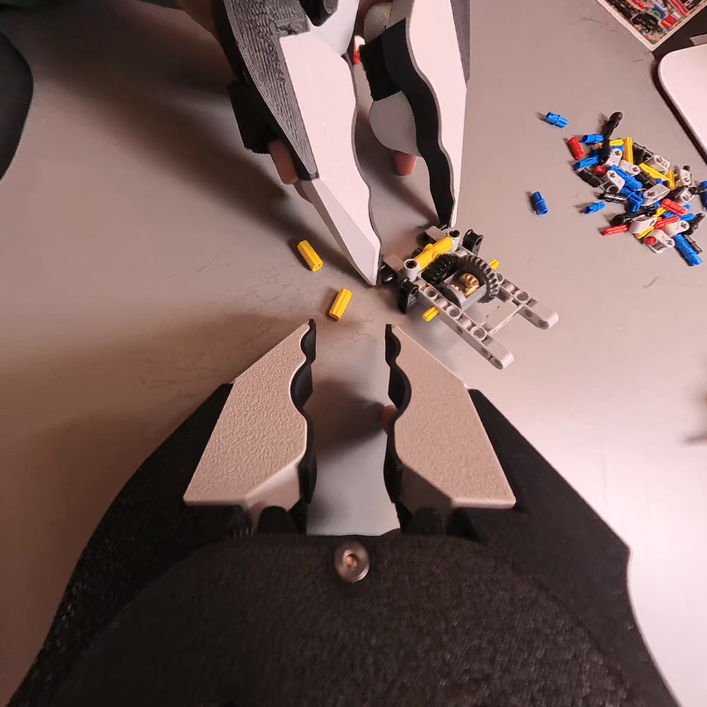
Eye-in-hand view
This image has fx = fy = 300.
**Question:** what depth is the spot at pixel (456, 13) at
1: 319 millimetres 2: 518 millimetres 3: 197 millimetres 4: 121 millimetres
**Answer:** 4

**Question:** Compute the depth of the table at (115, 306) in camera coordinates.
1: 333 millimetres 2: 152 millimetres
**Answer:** 2

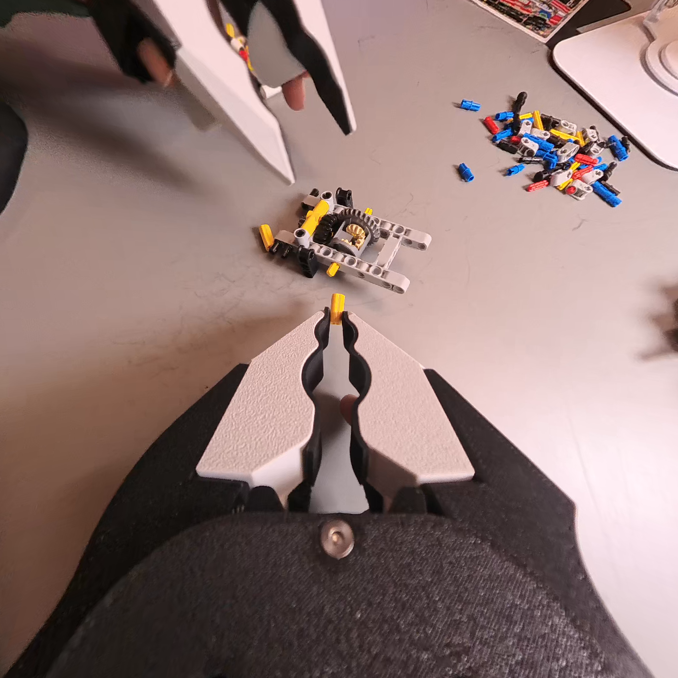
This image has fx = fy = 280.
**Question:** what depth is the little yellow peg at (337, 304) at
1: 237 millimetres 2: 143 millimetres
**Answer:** 2

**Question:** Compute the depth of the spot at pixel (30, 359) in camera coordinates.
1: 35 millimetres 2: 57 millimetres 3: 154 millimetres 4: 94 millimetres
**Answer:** 3

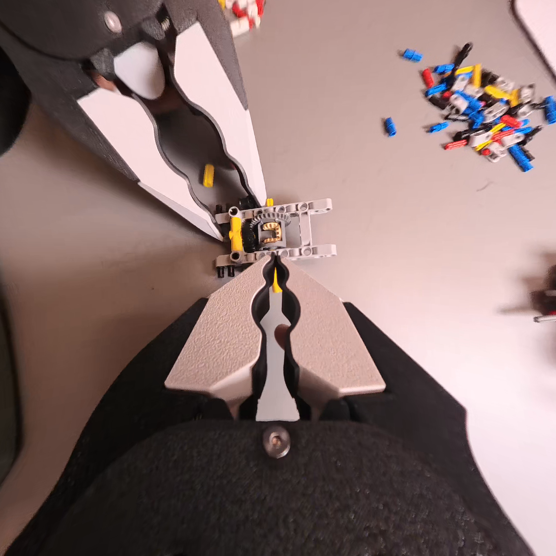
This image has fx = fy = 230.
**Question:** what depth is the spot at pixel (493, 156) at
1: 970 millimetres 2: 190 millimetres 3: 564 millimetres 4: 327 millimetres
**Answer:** 2

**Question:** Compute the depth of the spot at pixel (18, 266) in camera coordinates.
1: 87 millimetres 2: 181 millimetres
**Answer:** 2

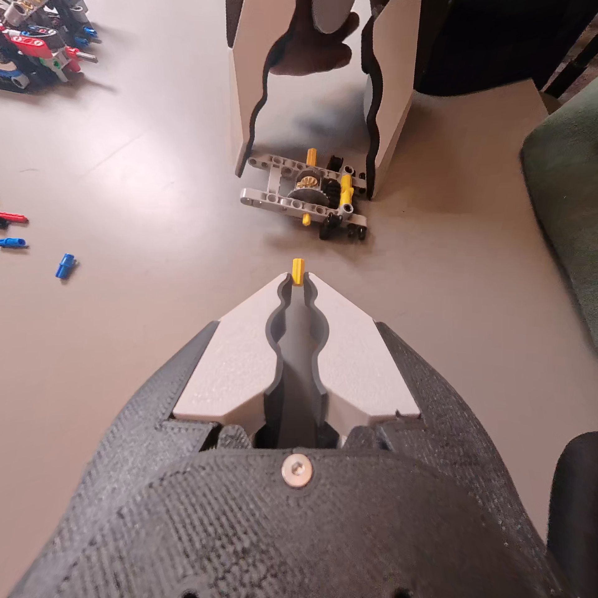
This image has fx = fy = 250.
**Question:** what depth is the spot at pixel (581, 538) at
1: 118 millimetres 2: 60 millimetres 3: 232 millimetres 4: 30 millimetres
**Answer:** 1

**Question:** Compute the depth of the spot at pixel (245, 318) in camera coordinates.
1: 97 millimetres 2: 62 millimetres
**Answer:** 1

